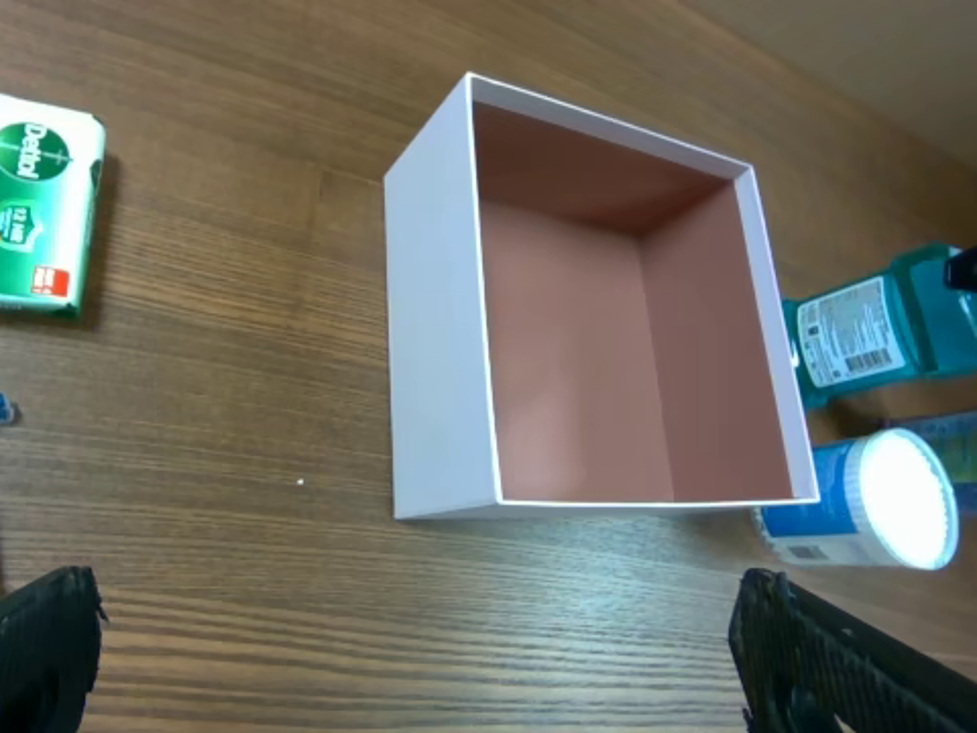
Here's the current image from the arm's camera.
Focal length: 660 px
Assess: does a 10 cm forward motion of the gripper leave the fingertips short of the teal mouthwash bottle at pixel x=890, y=328? Return a boolean.
true

Is the container at pixel x=880, y=520 close enough for the gripper's fingertips, given they can travel 25 cm at most? Return a boolean.
false

What 3D move in camera directions (left/right, up/down, forward/back) takes the green soap box at pixel x=3, y=241 to the position of the teal mouthwash bottle at pixel x=890, y=328? Measure in cm.
right: 44.0 cm / down: 2.5 cm / forward: 14.0 cm

